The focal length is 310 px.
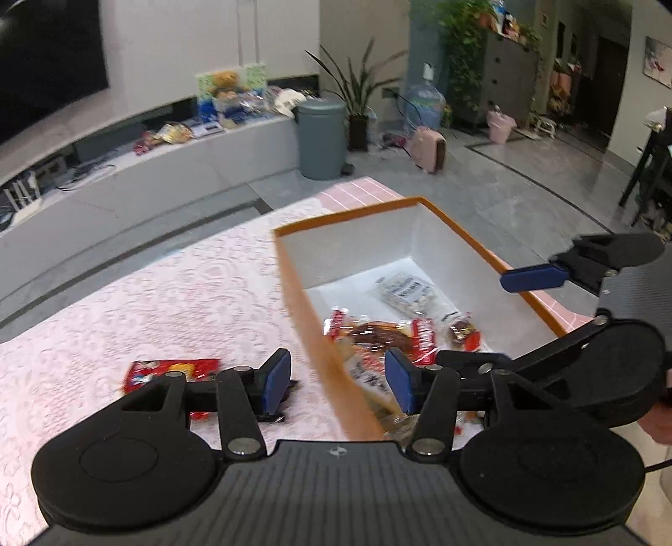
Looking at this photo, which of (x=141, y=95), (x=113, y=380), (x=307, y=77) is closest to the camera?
(x=113, y=380)

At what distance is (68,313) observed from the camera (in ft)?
1.261

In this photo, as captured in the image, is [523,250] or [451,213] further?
[451,213]

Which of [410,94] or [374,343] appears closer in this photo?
[374,343]

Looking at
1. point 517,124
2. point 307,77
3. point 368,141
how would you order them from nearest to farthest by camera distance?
point 307,77 → point 368,141 → point 517,124

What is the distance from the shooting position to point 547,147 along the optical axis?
226.1cm

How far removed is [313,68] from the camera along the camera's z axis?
4.999 ft

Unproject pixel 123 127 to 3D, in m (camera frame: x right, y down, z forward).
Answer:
(-1.096, -0.791, 1.182)

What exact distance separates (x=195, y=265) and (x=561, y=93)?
15.983 ft

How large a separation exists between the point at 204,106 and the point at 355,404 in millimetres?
1628

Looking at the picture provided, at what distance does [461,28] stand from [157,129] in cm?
215.6

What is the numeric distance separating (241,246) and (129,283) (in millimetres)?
205

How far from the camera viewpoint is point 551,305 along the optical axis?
1.363 feet

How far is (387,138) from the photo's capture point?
6.262 ft

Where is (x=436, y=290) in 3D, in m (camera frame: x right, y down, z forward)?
(0.142, 0.012, 0.432)

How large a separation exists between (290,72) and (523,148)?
192.6 cm

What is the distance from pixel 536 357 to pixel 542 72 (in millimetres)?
4364

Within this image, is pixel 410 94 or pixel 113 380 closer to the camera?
pixel 113 380

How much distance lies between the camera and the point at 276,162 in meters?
1.524

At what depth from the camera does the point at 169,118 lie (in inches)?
51.64

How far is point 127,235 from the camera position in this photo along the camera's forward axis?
4.065 feet

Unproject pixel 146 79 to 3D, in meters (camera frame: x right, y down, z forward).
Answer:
(-0.912, -0.971, 1.057)

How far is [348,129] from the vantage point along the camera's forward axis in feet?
5.598
